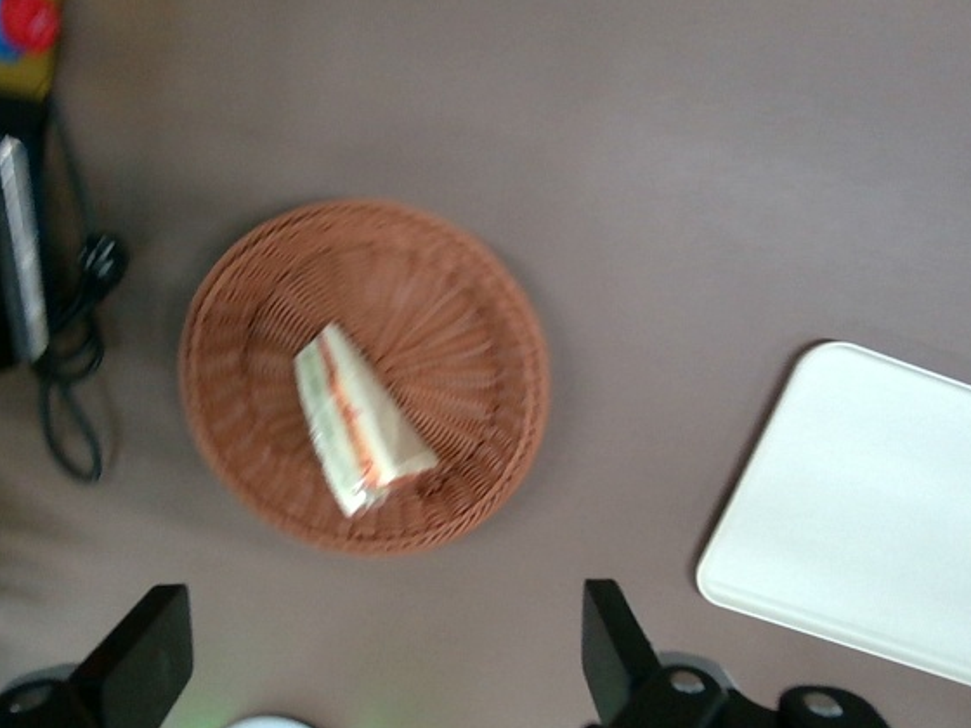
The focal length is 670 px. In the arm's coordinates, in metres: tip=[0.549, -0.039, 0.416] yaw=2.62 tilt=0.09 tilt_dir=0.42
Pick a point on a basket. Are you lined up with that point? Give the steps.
Basket: pixel (479, 305)
Where the gripper would land: (481, 315)
Gap right in the picture ≈ -0.001 m
Gap up in the picture ≈ 0.008 m
Picture right, in the arm's axes = (cos(yaw), sin(yaw)) = (cos(2.62), sin(2.62)) = (-0.867, 0.498)
Picture up, in the arm's axes = (-sin(yaw), cos(yaw)) = (-0.498, -0.867)
Move = gap right * picture right + gap up * picture up = -0.001 * (-0.867, 0.498) + 0.008 * (-0.498, -0.867) = (-0.003, -0.007) m
Goal = tip + move = (0.549, -0.039) + (-0.003, -0.007) = (0.546, -0.046) m
Length of the move = sqrt((-0.003)^2 + (-0.007)^2) = 0.008 m
Lined up (within 0.02 m)? 0.008 < 0.02, so yes
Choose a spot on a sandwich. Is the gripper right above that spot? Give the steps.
Sandwich: pixel (356, 422)
Where the gripper would land: (481, 315)
Gap right in the picture ≈ -0.091 m
Gap up in the picture ≈ -0.068 m
Picture right, in the arm's axes = (cos(yaw), sin(yaw)) = (cos(2.62), sin(2.62)) = (-0.867, 0.498)
Picture up, in the arm's axes = (-sin(yaw), cos(yaw)) = (-0.498, -0.867)
Move = gap right * picture right + gap up * picture up = -0.091 * (-0.867, 0.498) + (-0.068) * (-0.498, -0.867) = (0.113, 0.014) m
Goal = tip + move = (0.549, -0.039) + (0.113, 0.014) = (0.662, -0.025) m
Length of the move = sqrt(0.113^2 + 0.014^2) = 0.114 m
Lined up (within 0.02 m)? 0.114 >= 0.02, so no
